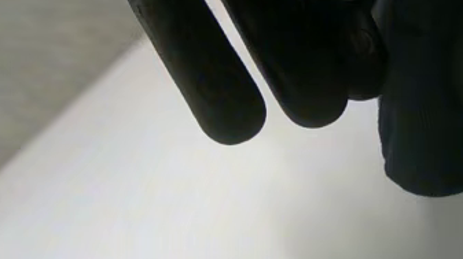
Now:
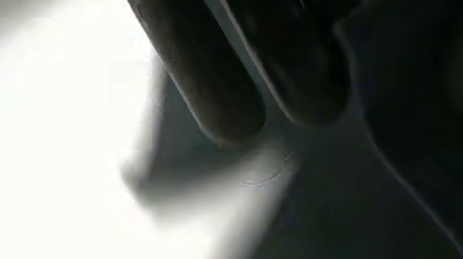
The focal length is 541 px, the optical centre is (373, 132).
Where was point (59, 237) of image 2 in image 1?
[238, 217]
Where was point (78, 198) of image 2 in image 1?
[245, 180]
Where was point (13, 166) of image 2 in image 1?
[171, 162]
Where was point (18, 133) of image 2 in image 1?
[166, 134]
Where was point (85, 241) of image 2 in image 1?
[265, 217]
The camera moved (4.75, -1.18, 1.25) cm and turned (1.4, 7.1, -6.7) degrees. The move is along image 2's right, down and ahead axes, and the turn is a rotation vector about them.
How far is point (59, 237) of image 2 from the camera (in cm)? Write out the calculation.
Same point in image 1: (238, 217)
Lens distortion: small
With the camera's turn undone = (238, 217) rotated by (-1.4, -7.1, 6.7) degrees = (153, 213)
Shift in x = 153 - 59 = 94 px
Pixels from centre = 153 - 373 = -220 px
Depth = (focal length * move right - pixels from centre * move ahead) / shift = (541 * 4.75 - (-220) * 1.25) / 94 = (2569.75 - (-275)) / 94 = 2844.75 / 94 = 30.3 cm
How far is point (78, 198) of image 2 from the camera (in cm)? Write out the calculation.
Same point in image 1: (245, 180)
Lens distortion: small
With the camera's turn undone = (245, 180) rotated by (-1.4, -7.1, 6.7) degrees = (166, 176)
Shift in x = 166 - 78 = 88 px
Pixels from centre = 166 - 373 = -207 px
Depth = (focal length * move right - pixels from centre * move ahead) / shift = (541 * 4.75 - (-207) * 1.25) / 88 = (2569.75 - (-258.75)) / 88 = 2828.5 / 88 = 32.1 cm
